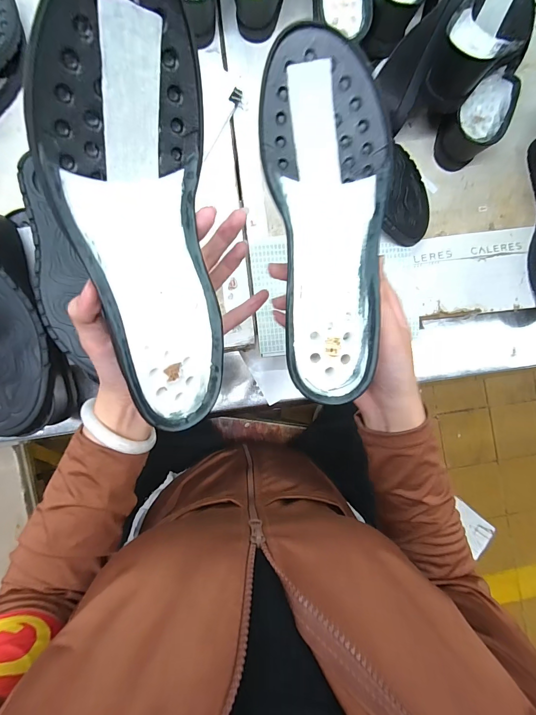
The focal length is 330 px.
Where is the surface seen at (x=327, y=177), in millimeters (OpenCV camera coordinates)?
(45, -136, 248)

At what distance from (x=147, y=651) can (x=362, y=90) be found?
37.4 centimetres

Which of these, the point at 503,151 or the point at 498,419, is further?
the point at 498,419

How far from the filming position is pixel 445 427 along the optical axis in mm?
1210

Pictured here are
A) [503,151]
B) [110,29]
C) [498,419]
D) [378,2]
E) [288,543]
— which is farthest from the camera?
[498,419]

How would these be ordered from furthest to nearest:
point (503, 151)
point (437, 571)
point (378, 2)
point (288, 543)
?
point (503, 151), point (378, 2), point (437, 571), point (288, 543)

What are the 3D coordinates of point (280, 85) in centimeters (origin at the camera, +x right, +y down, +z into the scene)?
(0.9, -19.4, 23.5)

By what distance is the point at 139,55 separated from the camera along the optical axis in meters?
0.18

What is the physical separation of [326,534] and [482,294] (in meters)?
0.36

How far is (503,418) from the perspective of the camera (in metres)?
1.24

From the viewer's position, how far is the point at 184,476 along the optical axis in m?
0.45

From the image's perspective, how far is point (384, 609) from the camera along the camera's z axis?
201mm

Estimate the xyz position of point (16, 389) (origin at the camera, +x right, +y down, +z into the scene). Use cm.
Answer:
(-23.4, 3.0, 30.6)

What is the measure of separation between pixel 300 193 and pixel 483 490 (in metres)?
1.36

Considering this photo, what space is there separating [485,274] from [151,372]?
1.409 ft

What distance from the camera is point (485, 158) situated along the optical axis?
428 millimetres

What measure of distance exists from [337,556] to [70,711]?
162mm

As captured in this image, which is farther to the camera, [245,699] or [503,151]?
[503,151]

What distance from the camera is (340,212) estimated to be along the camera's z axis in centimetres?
24.6

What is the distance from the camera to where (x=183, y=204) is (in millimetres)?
215

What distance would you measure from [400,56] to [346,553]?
0.50 meters

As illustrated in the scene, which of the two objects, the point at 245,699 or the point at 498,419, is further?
the point at 498,419

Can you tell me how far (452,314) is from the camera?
42.0 cm
